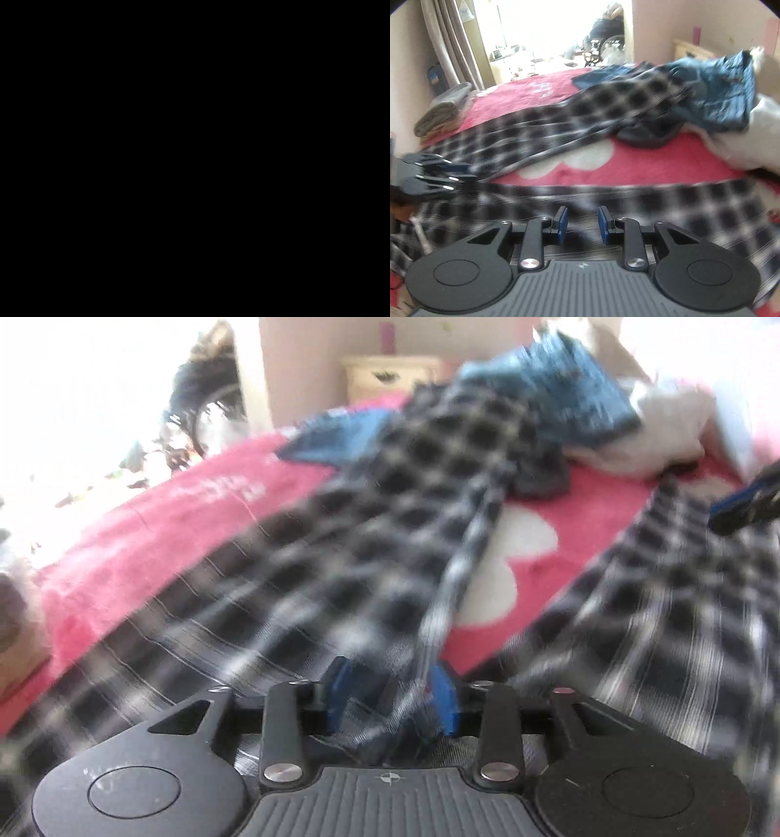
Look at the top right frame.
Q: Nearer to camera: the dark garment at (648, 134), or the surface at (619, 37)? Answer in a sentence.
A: Weighing the dark garment at (648, 134) against the surface at (619, 37) for camera distance, the nearer is the dark garment at (648, 134).
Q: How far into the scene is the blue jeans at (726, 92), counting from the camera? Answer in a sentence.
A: The distance between the lens and the blue jeans at (726, 92) is 292 mm.
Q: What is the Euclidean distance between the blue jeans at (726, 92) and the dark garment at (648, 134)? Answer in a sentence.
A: The actual distance between the blue jeans at (726, 92) and the dark garment at (648, 134) is close to 229 mm.
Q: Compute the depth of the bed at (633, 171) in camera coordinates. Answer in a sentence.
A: The camera sees the bed at (633, 171) at a depth of 302 mm.
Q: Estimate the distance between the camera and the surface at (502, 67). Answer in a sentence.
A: From where the picture was taken, the surface at (502, 67) is about 1881 mm away.
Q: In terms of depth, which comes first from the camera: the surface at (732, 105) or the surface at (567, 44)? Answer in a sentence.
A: Between the surface at (567, 44) and the surface at (732, 105), the nearer to the camera turns out to be the surface at (732, 105).
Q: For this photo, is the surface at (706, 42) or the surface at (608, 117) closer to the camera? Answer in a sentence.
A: Between the surface at (706, 42) and the surface at (608, 117), the one closer to the camera is the surface at (608, 117).
